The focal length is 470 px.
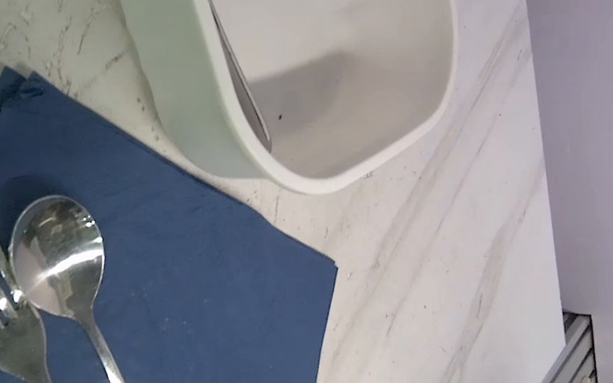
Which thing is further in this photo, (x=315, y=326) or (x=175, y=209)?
(x=315, y=326)

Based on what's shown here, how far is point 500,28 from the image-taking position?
1.562ft

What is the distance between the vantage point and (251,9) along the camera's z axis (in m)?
0.256

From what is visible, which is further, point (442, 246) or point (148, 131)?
point (442, 246)

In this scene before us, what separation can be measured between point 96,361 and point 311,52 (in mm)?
198

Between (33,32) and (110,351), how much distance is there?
12.3 centimetres

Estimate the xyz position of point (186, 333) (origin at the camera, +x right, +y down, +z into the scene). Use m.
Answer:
(-0.058, 0.063, 0.211)

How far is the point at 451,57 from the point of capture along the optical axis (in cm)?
26.9

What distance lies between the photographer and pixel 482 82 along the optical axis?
447mm

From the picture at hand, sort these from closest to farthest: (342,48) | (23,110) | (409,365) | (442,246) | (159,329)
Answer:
(23,110) < (159,329) < (342,48) < (409,365) < (442,246)

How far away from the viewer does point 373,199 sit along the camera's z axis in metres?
0.327

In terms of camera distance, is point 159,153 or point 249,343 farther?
point 249,343

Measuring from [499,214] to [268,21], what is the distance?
298 mm

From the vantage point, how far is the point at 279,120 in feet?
0.878

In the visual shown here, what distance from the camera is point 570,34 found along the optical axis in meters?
0.556

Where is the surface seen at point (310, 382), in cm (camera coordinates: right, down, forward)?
(0.1, 10.5, 26.8)

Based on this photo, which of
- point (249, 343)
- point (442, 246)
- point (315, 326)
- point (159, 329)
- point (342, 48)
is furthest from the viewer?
point (442, 246)

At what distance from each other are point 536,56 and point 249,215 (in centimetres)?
45.5

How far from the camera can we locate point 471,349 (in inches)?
16.47

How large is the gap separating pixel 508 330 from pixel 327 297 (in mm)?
266

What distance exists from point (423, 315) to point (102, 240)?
259 millimetres

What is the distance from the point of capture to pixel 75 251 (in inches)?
6.79

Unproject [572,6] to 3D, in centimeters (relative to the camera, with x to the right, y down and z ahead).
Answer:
(25.9, -16.8, 54.9)
